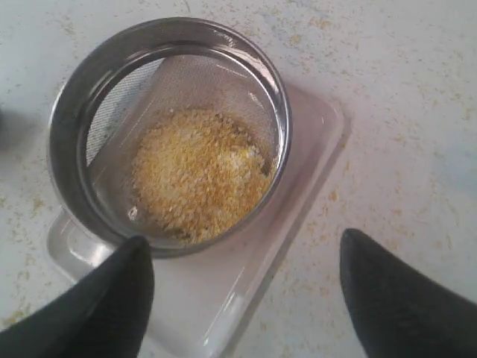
### Give me the fingertip distance to the sieve. In metres, please. Use a full sentence.
From the end effector fingertips to the sieve it is 0.292 m.

### Tell me how to nudge the arm so it's aiming right at the white tray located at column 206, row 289. In metres, please. Use a full sentence.
Pointing the fingers straight at the white tray calls for a shift of 0.026 m left and 0.133 m down.

### How far does the TCP still need to travel forward to reach the level of the white tray? In metres, please. Use a full sentence.
The approach-axis offset between the TCP and the white tray is 0.153 m.

